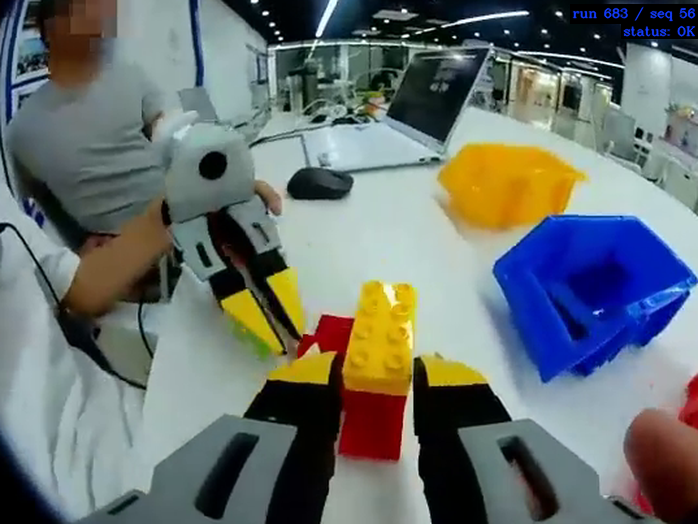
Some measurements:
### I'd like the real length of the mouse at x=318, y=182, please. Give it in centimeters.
9.4

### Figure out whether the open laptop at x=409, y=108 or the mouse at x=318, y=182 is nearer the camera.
mouse

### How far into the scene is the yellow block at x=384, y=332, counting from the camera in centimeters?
12.5

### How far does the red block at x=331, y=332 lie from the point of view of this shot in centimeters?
16.8

